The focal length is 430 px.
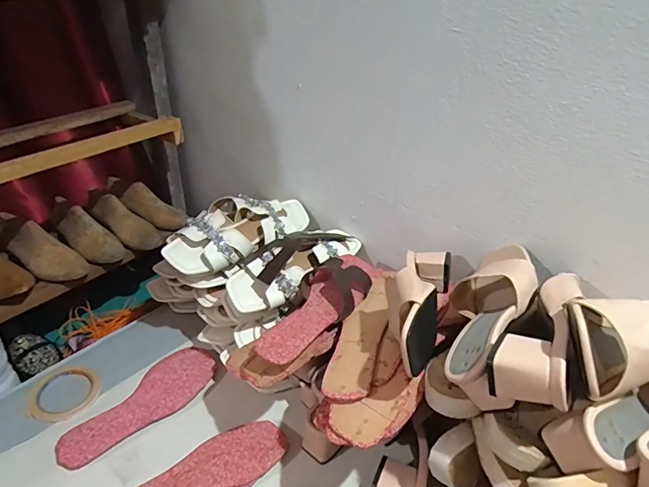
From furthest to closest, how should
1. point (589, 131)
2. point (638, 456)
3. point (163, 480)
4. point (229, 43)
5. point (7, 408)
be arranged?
point (229, 43) → point (7, 408) → point (163, 480) → point (589, 131) → point (638, 456)

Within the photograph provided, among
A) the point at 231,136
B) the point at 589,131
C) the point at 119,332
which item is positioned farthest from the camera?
the point at 231,136

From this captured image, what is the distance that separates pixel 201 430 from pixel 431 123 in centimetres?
56.9

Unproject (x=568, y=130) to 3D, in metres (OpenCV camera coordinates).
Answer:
(0.280, -0.129, 0.496)

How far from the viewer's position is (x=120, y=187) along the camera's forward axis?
3.500 feet

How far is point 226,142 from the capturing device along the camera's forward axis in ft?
3.952

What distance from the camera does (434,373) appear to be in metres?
0.522

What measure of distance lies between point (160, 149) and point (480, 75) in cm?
72.0

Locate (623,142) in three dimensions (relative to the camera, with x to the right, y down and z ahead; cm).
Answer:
(32.1, -10.8, 46.3)

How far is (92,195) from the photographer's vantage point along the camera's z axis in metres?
1.018

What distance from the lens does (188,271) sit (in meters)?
0.703

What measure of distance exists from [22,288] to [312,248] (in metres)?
0.523

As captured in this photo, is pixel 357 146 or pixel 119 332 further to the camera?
pixel 119 332

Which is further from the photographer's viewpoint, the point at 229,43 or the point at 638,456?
the point at 229,43

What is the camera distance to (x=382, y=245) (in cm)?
75.6

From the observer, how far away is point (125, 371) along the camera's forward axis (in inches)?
28.57

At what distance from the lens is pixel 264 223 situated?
2.492 feet

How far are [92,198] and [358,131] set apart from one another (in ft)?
2.247

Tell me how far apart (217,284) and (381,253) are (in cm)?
28.9

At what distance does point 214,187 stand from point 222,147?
0.396 ft

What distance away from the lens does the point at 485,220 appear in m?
0.613

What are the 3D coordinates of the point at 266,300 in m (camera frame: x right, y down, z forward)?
(-0.087, 0.085, 0.645)

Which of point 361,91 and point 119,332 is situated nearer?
point 361,91
